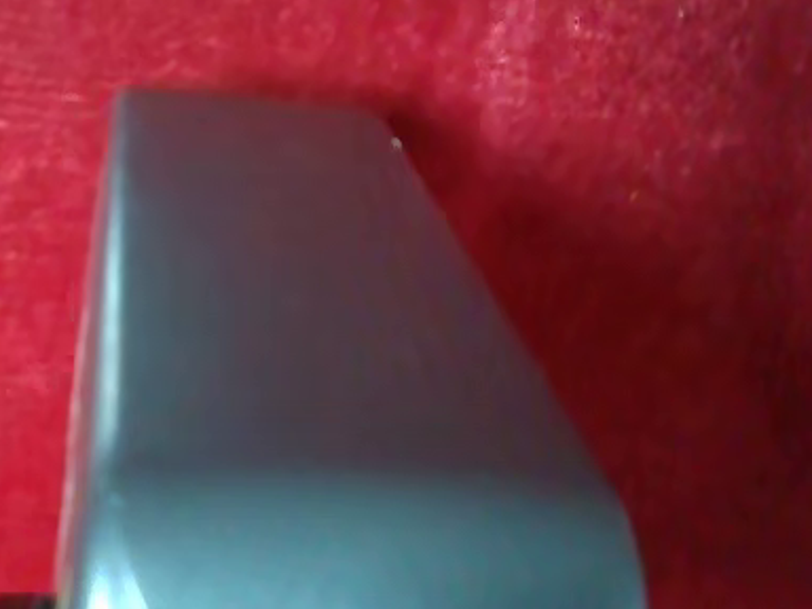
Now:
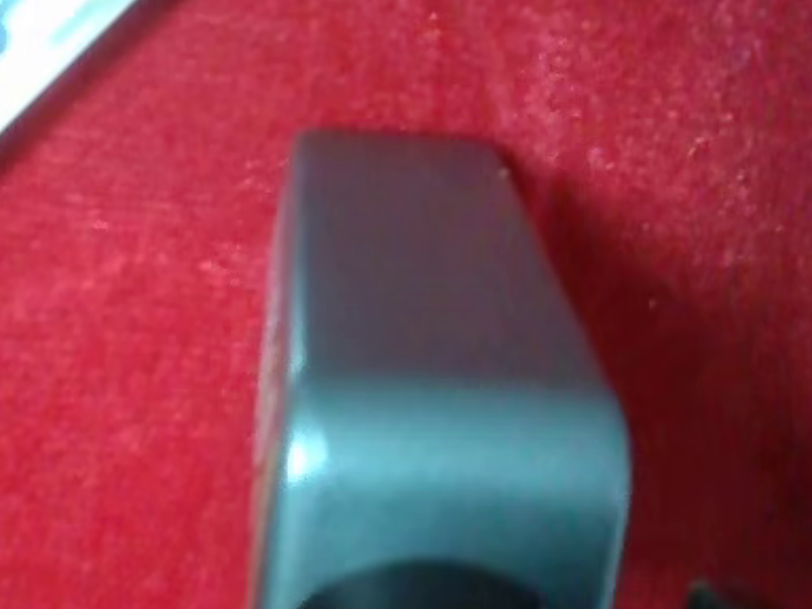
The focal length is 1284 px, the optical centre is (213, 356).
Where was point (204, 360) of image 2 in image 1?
hidden
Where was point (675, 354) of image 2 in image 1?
[654, 254]
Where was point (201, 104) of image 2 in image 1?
out of view
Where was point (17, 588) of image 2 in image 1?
out of view
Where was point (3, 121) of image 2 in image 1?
out of view
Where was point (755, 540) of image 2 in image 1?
[736, 459]
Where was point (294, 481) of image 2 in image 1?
moved
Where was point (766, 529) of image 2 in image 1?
[747, 447]
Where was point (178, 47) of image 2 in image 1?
out of view
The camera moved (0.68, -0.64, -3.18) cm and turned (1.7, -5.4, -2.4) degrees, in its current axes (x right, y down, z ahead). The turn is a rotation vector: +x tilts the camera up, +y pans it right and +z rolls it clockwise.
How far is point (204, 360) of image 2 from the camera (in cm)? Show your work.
Match in image 1: hidden, so can't triangulate
Depth by eye ≈ 23.1 cm
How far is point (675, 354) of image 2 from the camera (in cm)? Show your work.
Match in image 1: (654, 254)
Lens distortion: small
Corrected for the turn = (654, 254) rotated by (-1.7, 5.4, 2.4) degrees = (797, 311)
Shift in x = 797 - 675 = 122 px
Pixels from centre = 797 - 213 = 584 px
Depth = (focal length · move right - pixels from centre · move ahead) / shift = (1284 · 0.68 - 584 · (-3.18)) / 122 = (873.12 - (-1857.12)) / 122 = 2730.24 / 122 = 22.4 cm
